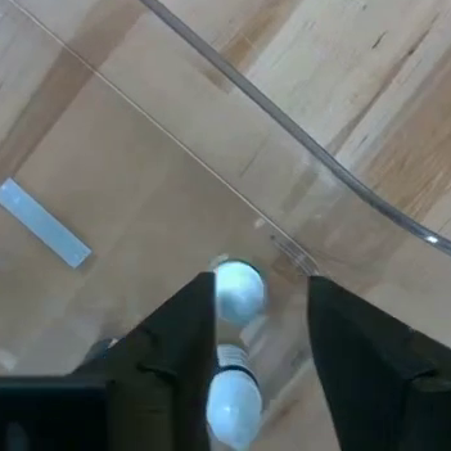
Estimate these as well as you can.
> Would the tool's pointing direction hit within 2 cm of the small bottle near column 235, row 398? Answer yes or no.
No.
> From the camera, how far is the small bottle near column 235, row 398? Use centimetres. Reply in plain English.
From the viewpoint of this photo, the small bottle near column 235, row 398 is 12.6 cm away.
